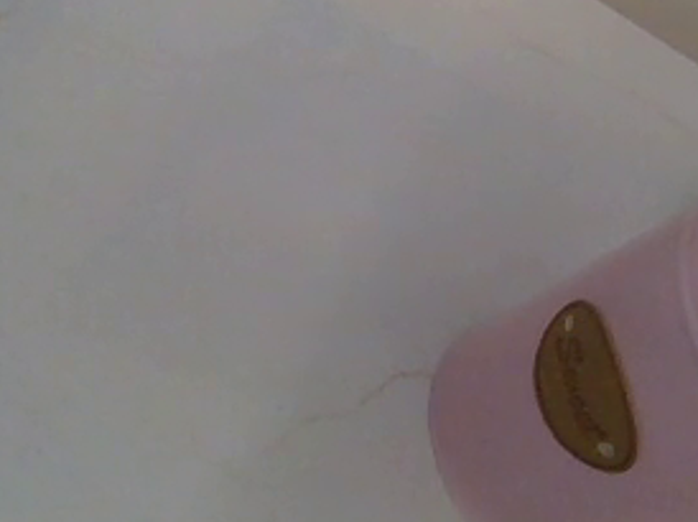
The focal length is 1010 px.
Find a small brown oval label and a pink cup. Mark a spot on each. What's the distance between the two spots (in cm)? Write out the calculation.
Small brown oval label: pixel (579, 373), depth ≈ 33.2 cm
Pink cup: pixel (648, 339), depth ≈ 30.9 cm
Gap across the image ≈ 2.1 cm
Depth gap = 33.2 − 30.9 = 2.3 cm
Total distance = √(gap across the image² + depth gap²) = √(2.1² + 2.3²) = 3.1 cm
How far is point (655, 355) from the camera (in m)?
0.306
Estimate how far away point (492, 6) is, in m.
0.542
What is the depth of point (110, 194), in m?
0.371
